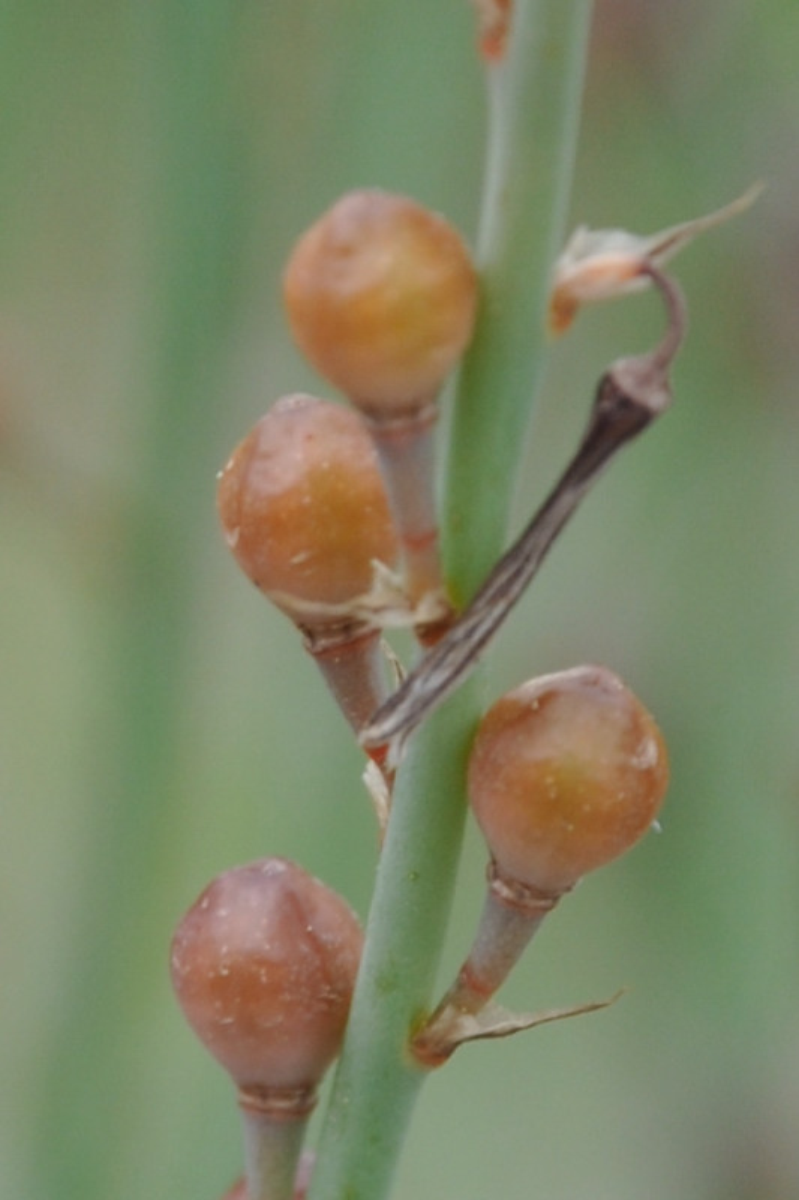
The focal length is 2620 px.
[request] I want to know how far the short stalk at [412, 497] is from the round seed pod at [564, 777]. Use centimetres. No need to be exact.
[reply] 1 centimetre.
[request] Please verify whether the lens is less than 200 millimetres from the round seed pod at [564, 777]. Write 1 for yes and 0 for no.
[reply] 1
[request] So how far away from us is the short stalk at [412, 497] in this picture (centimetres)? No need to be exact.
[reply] 8 centimetres.
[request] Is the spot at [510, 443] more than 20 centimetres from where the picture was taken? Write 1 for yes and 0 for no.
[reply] 0
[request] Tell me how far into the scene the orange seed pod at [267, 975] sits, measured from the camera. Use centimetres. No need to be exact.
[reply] 9 centimetres.
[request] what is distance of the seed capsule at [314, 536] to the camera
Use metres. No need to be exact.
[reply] 0.09 metres.
